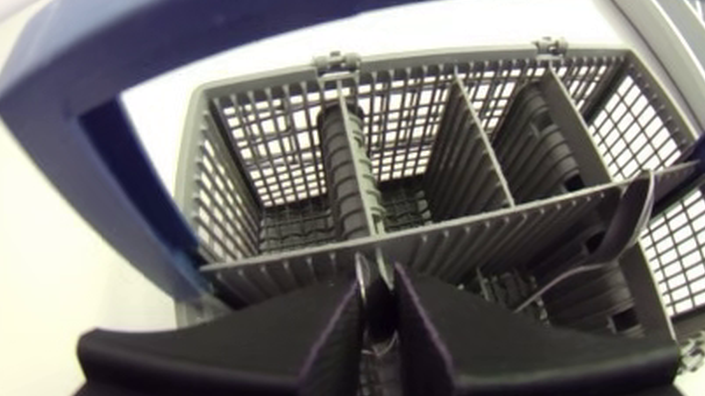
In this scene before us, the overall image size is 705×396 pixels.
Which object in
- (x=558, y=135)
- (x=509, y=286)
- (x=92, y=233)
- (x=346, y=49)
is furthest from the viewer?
(x=346, y=49)

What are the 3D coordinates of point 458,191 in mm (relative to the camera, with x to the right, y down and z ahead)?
(51, -3, 188)

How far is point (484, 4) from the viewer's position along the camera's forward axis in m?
0.346

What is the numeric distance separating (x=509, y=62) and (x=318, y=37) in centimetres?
19.2

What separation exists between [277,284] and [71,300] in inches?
7.59

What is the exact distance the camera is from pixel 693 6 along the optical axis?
1.106ft

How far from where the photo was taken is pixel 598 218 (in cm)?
16.2

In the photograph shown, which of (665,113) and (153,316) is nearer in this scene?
(665,113)

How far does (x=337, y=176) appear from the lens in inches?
5.93

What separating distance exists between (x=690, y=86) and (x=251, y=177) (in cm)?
41.6

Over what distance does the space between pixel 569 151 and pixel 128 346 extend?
19.3cm

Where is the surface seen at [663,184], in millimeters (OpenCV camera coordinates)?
(146, -4, 145)

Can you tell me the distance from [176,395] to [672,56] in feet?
1.544

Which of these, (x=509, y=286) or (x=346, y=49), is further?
(x=346, y=49)

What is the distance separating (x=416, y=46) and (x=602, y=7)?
0.259 meters

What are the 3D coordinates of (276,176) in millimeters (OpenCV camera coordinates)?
(-43, -12, 221)

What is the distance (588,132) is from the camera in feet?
0.534

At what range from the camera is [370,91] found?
175mm

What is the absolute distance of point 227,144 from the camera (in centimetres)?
19.2

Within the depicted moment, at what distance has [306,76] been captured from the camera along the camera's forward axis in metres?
0.164

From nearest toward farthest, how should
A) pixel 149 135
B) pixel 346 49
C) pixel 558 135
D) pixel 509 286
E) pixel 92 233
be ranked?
pixel 558 135 < pixel 509 286 < pixel 92 233 < pixel 149 135 < pixel 346 49

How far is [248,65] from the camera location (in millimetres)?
307
